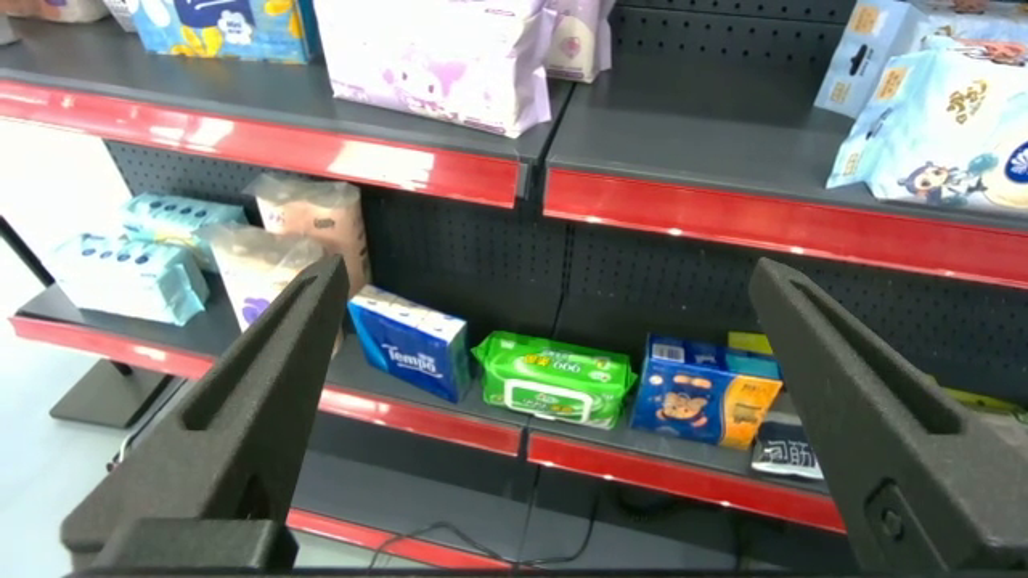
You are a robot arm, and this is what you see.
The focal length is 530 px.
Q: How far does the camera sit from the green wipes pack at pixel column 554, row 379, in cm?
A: 63.9 cm
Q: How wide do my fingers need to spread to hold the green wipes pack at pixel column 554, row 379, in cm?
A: 9.9 cm
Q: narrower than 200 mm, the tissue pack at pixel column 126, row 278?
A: yes
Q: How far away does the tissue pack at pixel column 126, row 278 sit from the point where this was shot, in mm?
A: 739 mm
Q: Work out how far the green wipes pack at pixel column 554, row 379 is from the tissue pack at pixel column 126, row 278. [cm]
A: 61.2 cm
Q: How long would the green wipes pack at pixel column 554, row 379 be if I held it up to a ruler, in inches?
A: 6.9 in
